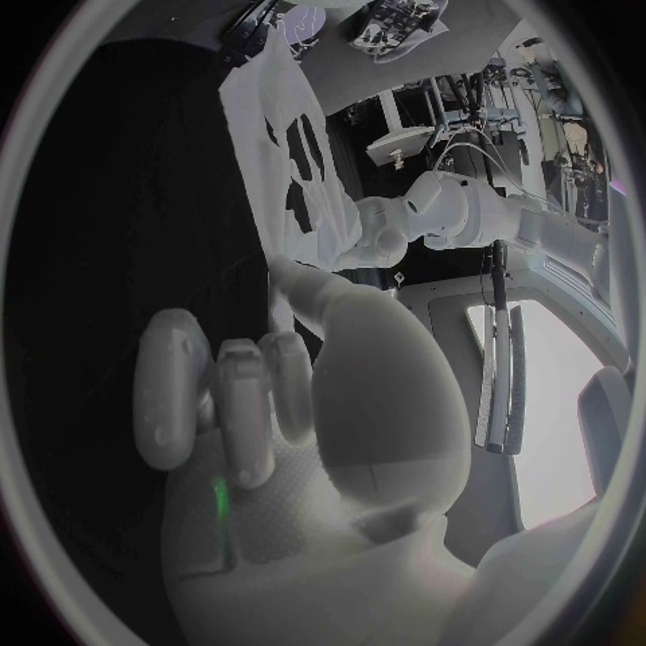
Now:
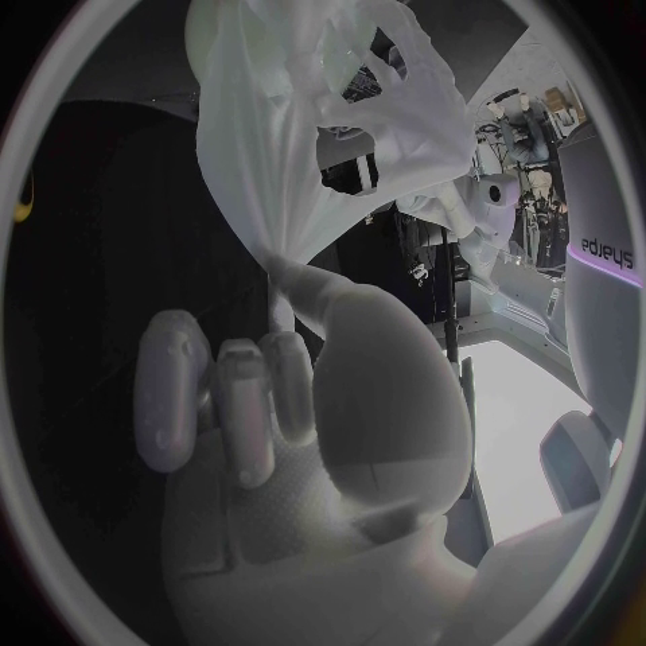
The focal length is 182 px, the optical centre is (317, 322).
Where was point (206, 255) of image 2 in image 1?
[235, 202]
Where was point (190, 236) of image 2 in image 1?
[217, 184]
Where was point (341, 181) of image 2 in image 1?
[365, 126]
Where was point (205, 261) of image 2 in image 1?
[235, 209]
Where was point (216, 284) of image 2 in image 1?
[248, 232]
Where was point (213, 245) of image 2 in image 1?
[242, 192]
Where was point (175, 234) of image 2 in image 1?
[201, 183]
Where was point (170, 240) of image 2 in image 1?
[195, 189]
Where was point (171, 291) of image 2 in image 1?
[201, 241]
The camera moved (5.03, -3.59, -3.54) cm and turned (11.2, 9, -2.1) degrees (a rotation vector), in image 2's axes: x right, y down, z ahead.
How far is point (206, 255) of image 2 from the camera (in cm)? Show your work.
Match in image 1: (235, 202)
Lens distortion: too large to triangulate
Depth by eye ≈ 55.5 cm
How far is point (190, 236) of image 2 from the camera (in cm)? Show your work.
Match in image 1: (217, 184)
Lens distortion: too large to triangulate
Depth by eye ≈ 48.3 cm
